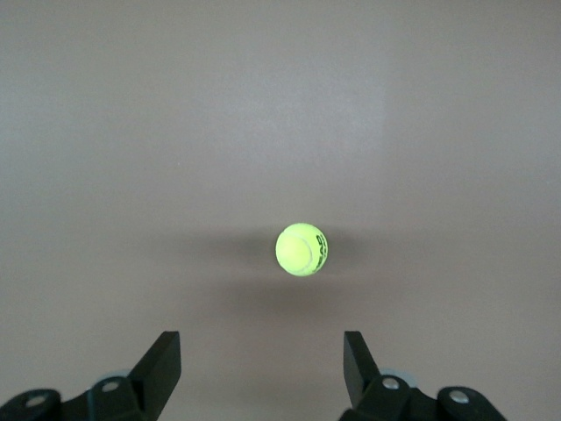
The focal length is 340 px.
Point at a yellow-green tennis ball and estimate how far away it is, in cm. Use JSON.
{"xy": [301, 245], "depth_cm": 40.7}
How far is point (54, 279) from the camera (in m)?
0.475
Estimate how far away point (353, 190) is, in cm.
44.8
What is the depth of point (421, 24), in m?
0.420
